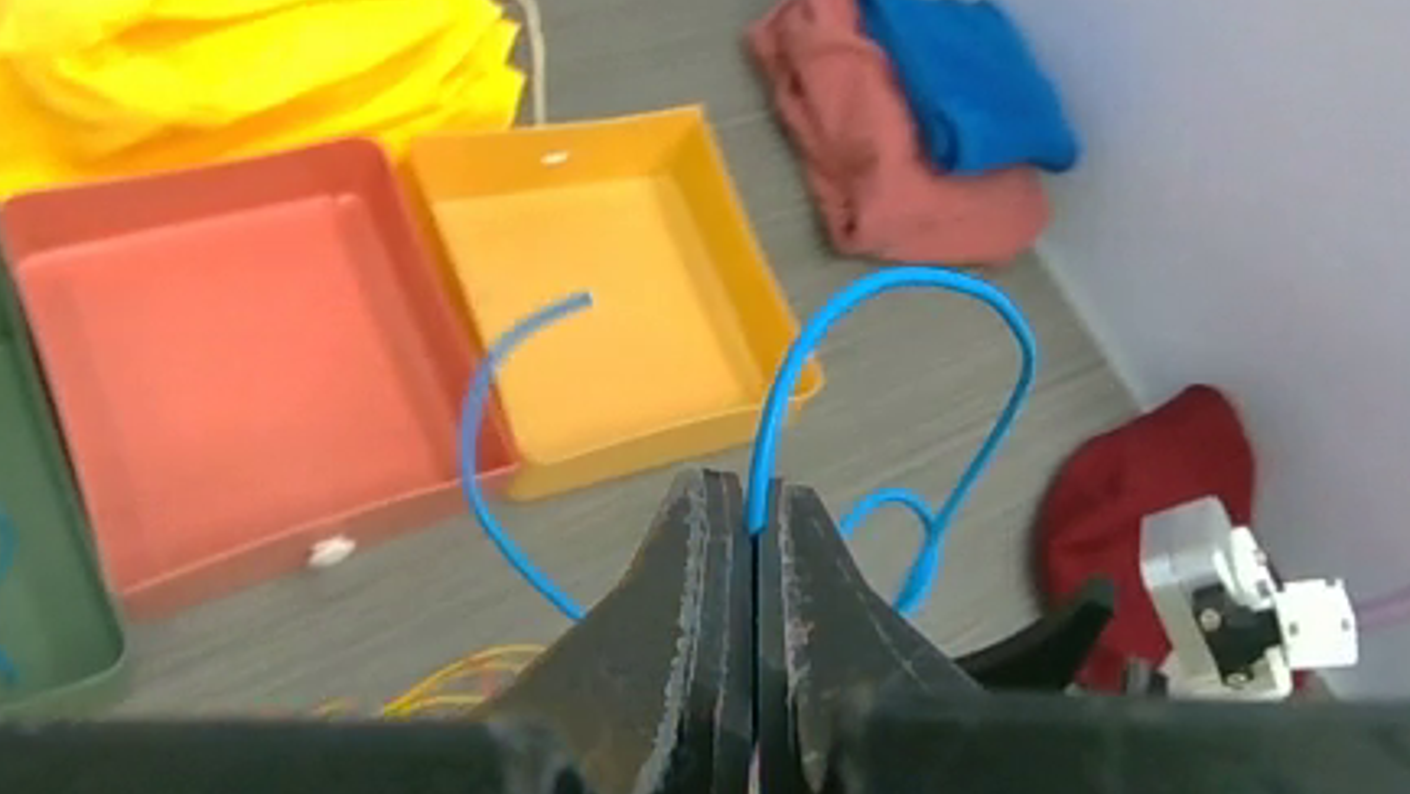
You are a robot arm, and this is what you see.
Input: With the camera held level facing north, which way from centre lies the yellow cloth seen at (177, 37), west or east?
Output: West
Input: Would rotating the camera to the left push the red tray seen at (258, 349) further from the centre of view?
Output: No
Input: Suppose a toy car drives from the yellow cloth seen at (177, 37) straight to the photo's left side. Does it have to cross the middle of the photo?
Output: No
